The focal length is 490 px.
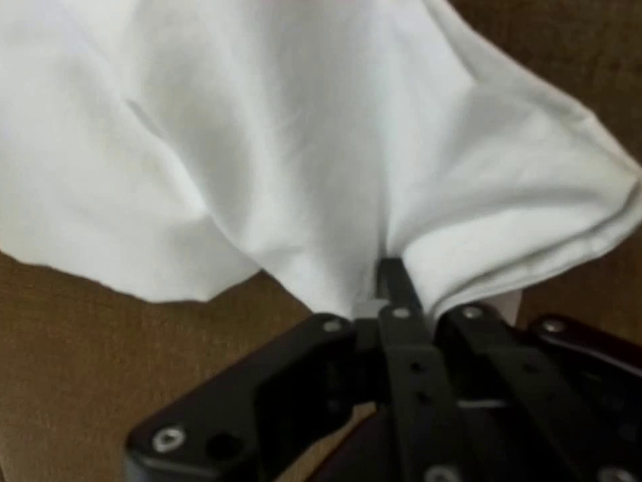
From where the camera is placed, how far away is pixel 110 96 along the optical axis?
7.35 inches

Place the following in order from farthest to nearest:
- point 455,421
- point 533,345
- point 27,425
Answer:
point 27,425
point 533,345
point 455,421

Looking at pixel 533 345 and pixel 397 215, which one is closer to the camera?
pixel 533 345

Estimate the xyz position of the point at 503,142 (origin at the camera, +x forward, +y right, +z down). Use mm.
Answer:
(141, 52, -28)

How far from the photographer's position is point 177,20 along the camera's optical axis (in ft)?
0.524

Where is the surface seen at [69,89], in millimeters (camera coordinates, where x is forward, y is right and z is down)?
(190, -98, -59)

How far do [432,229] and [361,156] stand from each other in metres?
0.033

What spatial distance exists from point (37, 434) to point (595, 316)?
352mm

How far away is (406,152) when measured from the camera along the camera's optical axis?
0.500 ft

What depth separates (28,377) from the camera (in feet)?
1.036

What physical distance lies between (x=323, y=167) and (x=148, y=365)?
0.564ft

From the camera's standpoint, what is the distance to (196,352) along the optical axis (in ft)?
0.834

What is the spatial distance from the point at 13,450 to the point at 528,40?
0.420 metres

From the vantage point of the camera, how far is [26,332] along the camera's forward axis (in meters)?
0.297

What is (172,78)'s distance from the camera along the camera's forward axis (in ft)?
0.548

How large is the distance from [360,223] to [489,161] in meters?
0.046

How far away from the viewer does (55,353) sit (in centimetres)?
29.4

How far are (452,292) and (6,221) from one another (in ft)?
0.666

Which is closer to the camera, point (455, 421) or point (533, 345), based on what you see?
point (455, 421)

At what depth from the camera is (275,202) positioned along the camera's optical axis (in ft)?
0.557

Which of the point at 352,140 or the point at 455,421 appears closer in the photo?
the point at 455,421

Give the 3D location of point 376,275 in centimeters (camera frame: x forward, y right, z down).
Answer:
(16.8, 1.9, 1.2)

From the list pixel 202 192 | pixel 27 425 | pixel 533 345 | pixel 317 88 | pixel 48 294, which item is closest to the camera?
pixel 533 345
